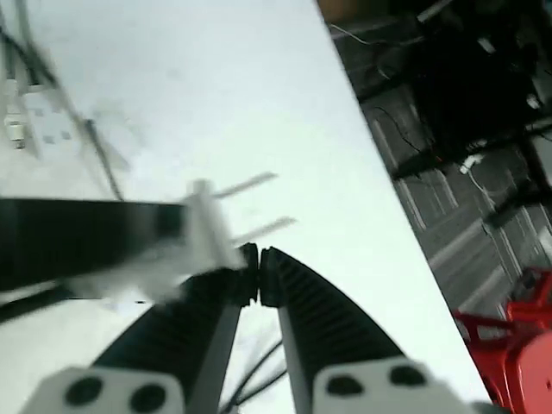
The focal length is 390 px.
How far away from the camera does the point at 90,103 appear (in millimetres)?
345

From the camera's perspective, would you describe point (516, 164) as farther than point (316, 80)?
Yes

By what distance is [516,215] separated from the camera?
2.01 metres

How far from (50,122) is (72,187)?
0.186ft

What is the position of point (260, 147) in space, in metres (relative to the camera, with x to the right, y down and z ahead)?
(-0.011, -0.059, 0.426)

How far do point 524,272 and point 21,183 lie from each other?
221.8cm

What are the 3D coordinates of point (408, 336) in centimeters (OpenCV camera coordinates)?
(16.5, 16.3, 47.2)

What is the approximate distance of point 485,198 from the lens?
189.7 centimetres

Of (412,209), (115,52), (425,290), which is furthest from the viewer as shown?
(412,209)

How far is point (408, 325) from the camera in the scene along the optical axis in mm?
476

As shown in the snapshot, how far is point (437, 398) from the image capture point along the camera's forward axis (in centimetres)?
6.9

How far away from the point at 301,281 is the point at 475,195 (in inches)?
78.68

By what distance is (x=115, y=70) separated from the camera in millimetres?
362

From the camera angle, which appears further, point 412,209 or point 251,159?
point 412,209

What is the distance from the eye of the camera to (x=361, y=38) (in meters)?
1.68

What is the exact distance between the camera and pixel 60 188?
1.046 feet

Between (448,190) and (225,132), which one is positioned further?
(448,190)

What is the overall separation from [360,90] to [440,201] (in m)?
0.60

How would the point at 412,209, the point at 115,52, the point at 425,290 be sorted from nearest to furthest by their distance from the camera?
the point at 115,52 → the point at 425,290 → the point at 412,209

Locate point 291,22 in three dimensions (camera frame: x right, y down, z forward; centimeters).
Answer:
(2.4, -21.9, 48.2)

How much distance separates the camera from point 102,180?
336 mm

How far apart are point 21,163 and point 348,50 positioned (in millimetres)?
1529

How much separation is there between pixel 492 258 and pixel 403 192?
23.94 inches
